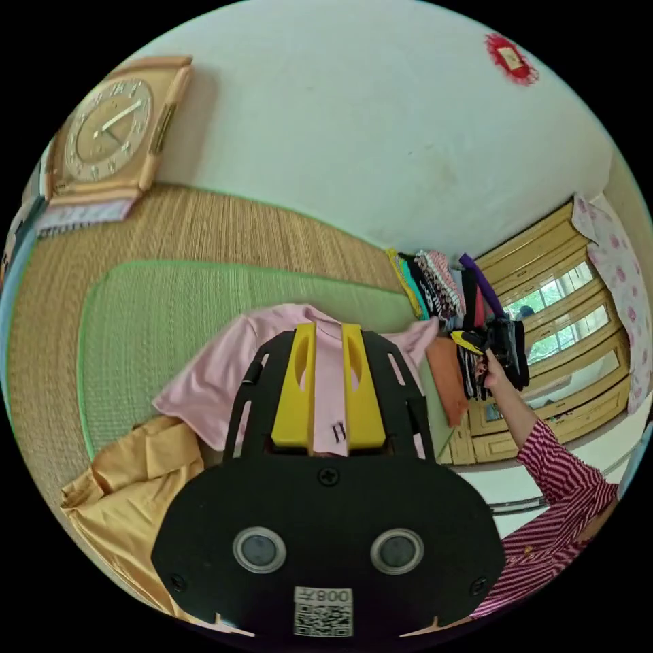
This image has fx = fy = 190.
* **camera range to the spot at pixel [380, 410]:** 7 cm
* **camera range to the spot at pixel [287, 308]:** 37 cm
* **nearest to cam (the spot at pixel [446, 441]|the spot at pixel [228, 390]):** the spot at pixel [228, 390]
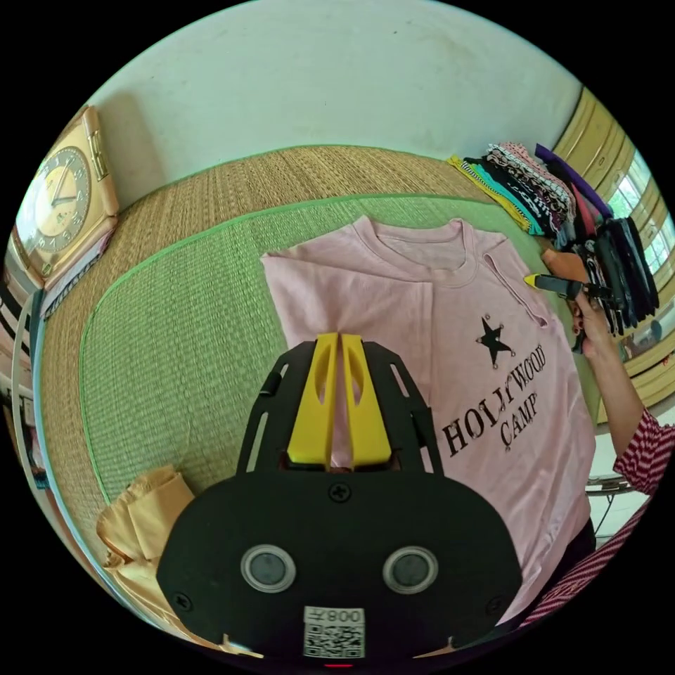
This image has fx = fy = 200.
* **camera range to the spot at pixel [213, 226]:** 20 cm
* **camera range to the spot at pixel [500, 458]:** 15 cm
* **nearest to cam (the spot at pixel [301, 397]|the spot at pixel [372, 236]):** the spot at pixel [301, 397]
